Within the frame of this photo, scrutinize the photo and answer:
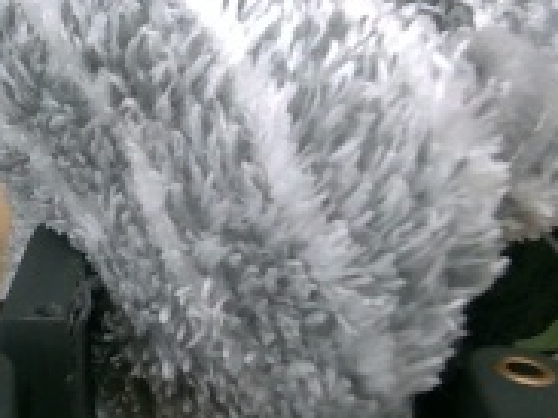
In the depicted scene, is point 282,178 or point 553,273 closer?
point 282,178

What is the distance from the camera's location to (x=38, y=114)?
7.8 centimetres

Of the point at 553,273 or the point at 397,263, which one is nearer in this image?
the point at 397,263

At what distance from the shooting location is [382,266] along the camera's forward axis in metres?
0.074

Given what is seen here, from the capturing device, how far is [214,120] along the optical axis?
73mm

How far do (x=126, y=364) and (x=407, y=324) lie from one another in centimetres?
3.7

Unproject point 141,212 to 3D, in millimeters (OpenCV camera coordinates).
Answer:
(-17, 0, 79)

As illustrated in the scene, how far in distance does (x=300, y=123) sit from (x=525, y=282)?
0.214 feet

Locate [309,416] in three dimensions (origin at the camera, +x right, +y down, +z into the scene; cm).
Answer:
(0.3, 2.4, 7.9)

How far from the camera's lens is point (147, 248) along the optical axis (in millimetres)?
80

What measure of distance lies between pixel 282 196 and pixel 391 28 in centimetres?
2.1

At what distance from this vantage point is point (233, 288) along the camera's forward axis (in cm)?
7.7

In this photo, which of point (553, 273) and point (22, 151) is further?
point (553, 273)

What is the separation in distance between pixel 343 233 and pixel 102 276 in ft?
0.107

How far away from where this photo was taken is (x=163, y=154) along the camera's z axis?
0.076 metres

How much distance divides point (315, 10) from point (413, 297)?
3.2 cm

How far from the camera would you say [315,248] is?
7.4cm

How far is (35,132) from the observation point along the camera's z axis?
8.0 cm

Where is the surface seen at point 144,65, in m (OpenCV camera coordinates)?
(-0.015, -0.016, 0.073)

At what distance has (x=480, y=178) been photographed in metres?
0.073
